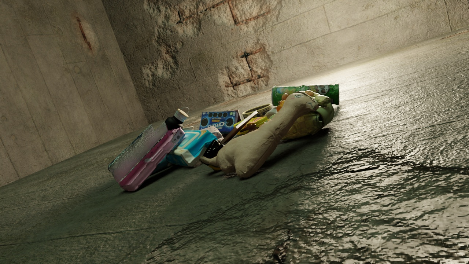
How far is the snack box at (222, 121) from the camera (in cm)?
126.7
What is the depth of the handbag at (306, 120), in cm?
86.1
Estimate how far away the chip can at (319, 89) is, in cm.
113.2
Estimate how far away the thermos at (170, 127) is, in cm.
109.6
